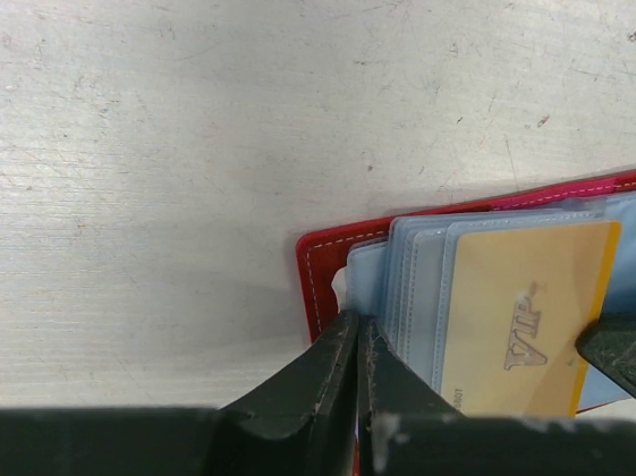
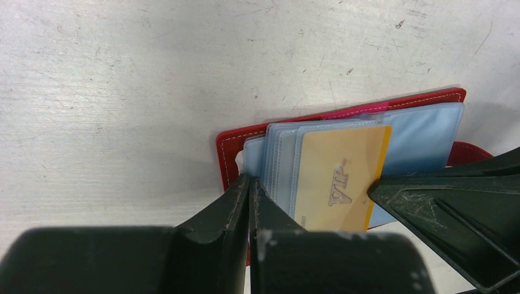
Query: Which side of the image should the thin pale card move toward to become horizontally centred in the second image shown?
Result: left
